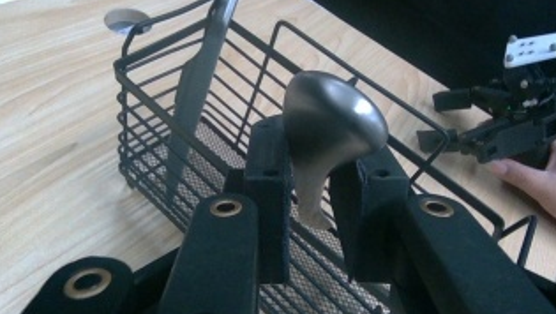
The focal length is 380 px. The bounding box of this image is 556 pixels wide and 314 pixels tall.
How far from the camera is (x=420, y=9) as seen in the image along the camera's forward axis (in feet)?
3.928

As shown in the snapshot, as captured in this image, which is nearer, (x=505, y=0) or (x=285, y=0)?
(x=285, y=0)

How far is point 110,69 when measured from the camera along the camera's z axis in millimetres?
360

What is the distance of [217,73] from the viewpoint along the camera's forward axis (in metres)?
0.397

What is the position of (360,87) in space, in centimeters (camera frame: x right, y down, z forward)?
(9.9, -8.4, 45.7)

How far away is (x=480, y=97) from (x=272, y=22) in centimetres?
26.5

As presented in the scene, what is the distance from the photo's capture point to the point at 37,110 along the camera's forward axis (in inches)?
12.21

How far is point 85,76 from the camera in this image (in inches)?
13.63

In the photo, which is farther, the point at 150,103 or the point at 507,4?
the point at 507,4

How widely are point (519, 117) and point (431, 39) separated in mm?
961

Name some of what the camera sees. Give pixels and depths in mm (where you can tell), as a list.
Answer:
- spoon (327, 131)
- knife (209, 57): 228 mm

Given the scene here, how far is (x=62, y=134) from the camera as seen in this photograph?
0.303 metres

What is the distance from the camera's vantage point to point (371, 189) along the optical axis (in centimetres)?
7.5

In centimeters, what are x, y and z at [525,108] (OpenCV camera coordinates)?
(23.3, -4.6, 35.9)

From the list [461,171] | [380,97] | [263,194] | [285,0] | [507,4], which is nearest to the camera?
[263,194]

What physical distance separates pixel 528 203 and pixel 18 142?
477 mm

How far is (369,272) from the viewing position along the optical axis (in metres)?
0.082

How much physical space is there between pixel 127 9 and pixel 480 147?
398mm
